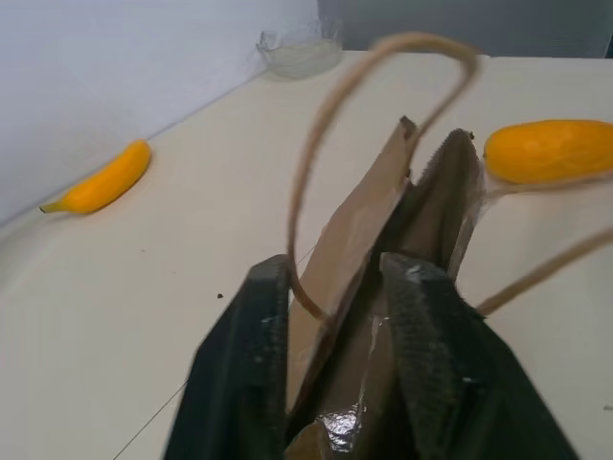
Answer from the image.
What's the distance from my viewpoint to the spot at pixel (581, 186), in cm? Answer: 32.3 cm
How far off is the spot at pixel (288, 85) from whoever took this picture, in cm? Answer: 65.4 cm
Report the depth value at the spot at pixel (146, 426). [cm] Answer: 25.0 cm
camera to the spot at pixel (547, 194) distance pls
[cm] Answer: 32.4 cm
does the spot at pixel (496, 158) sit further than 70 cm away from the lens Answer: No
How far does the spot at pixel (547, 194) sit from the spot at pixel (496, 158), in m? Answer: 0.052 m
